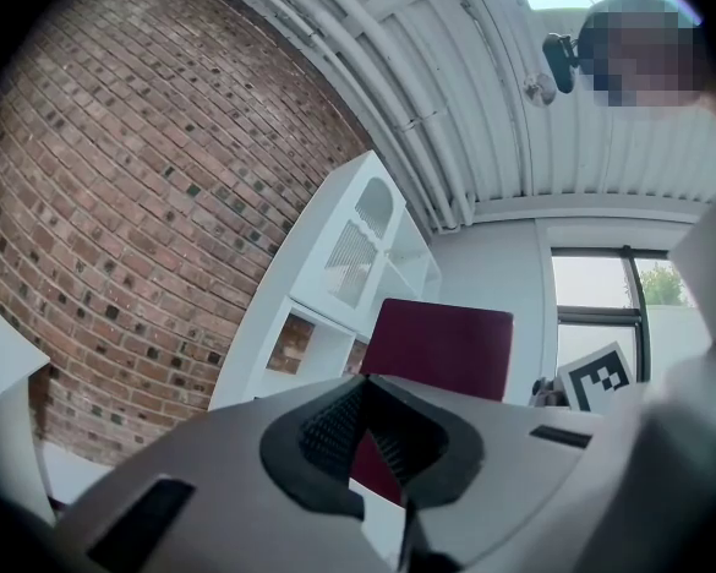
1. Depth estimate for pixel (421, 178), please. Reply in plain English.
The distance from the camera to pixel (421, 178) is 1.445 m.
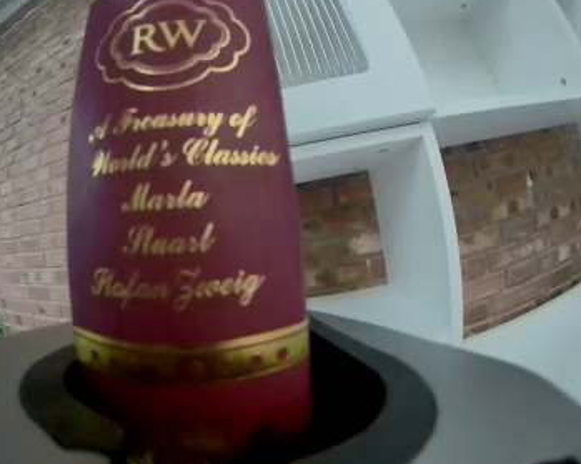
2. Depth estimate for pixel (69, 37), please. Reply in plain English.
The distance from the camera to pixel (69, 37) is 0.531 m.
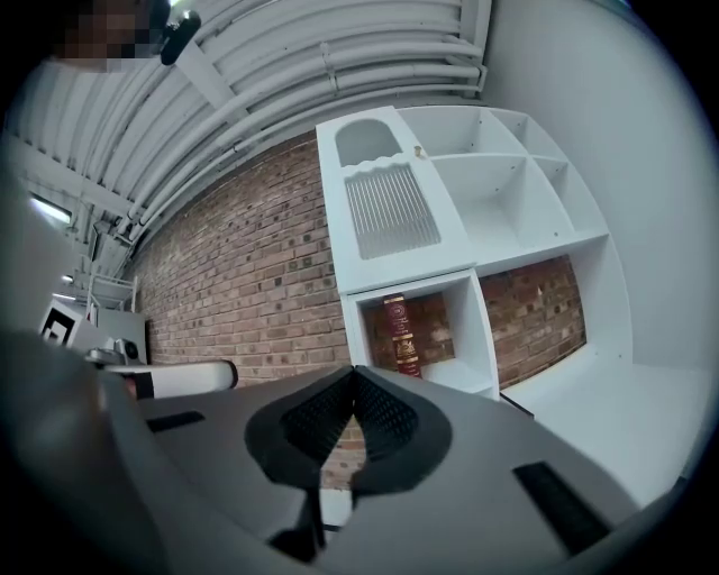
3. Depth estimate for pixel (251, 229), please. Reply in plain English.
The distance from the camera to pixel (251, 229) is 0.844 m.
